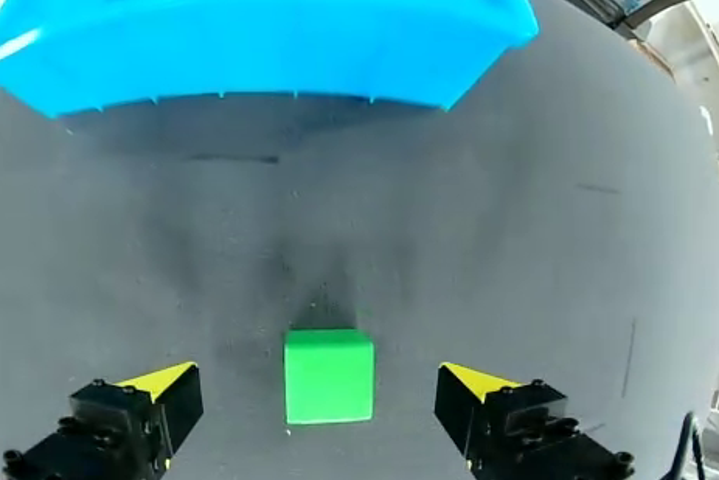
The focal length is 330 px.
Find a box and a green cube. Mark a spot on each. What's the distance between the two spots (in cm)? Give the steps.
Box: at (257, 48), depth ≈ 9.8 cm
Green cube: at (328, 376), depth ≈ 10.0 cm
Difference in the image plane ≈ 11.4 cm
Depth difference = 10.0 − 9.8 = 0.2 cm
Distance = √(difference in the image plane² + depth difference²) = √(11.4² + 0.2²) = 11.4 cm
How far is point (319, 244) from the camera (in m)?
0.131
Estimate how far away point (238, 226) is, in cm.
12.8
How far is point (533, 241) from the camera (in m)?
0.140
